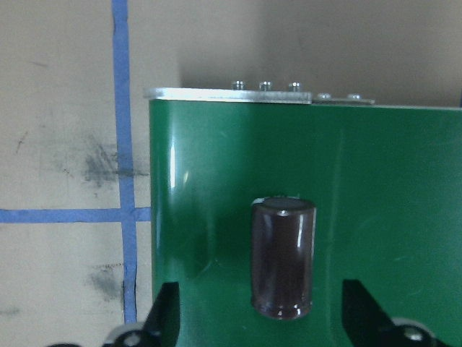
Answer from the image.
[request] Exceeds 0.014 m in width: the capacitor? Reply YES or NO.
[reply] YES
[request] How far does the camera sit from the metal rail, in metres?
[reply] About 0.163 m
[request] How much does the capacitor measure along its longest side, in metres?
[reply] About 0.062 m
